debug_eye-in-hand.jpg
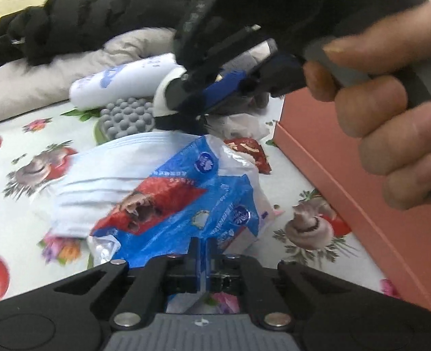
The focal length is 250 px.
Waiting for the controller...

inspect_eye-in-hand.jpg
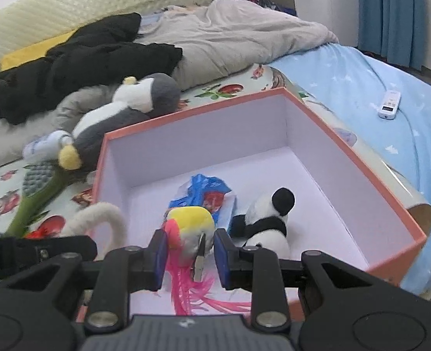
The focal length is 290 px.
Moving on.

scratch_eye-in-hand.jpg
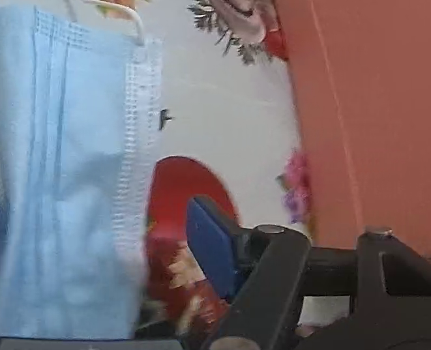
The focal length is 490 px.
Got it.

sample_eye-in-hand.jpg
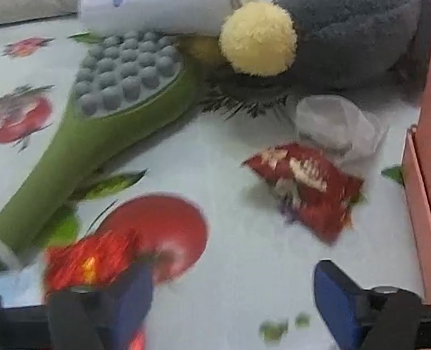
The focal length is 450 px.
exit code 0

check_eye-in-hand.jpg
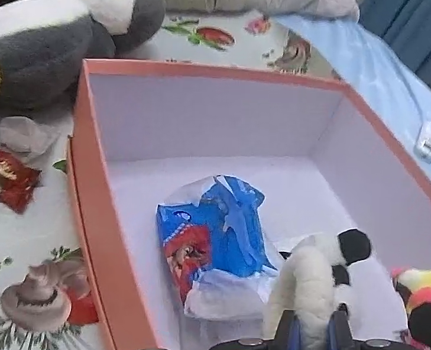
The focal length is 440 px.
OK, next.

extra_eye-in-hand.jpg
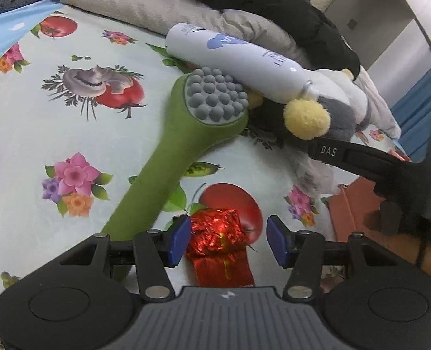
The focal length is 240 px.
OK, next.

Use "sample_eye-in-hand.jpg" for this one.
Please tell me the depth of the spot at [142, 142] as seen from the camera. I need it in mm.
336
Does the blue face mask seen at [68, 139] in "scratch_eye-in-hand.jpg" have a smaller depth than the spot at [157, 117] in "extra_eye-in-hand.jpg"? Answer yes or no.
Yes
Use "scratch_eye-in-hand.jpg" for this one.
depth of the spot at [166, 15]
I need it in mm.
270
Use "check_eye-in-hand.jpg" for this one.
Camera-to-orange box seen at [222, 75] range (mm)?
436
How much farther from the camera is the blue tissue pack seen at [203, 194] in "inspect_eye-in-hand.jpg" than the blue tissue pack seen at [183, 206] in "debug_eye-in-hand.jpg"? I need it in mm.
184
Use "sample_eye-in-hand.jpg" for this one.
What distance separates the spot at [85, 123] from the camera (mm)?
305
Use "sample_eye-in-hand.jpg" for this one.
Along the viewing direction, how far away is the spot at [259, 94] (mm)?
365
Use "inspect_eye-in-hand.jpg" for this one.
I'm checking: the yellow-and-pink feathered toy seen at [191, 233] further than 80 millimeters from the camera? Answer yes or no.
Yes
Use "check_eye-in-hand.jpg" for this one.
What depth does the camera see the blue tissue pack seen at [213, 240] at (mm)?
373
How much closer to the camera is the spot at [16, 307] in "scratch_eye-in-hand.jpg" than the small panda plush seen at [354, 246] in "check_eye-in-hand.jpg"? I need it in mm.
234
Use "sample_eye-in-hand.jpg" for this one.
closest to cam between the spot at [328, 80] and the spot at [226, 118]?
spot at [328, 80]
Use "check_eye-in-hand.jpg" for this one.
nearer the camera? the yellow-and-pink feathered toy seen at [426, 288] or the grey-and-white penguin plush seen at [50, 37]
yellow-and-pink feathered toy
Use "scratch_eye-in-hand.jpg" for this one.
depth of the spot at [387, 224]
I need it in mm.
271
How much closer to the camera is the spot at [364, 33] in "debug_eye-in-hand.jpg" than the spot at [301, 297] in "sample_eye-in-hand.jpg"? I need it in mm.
155
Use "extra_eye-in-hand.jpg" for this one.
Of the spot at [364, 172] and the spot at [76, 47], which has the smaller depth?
spot at [364, 172]
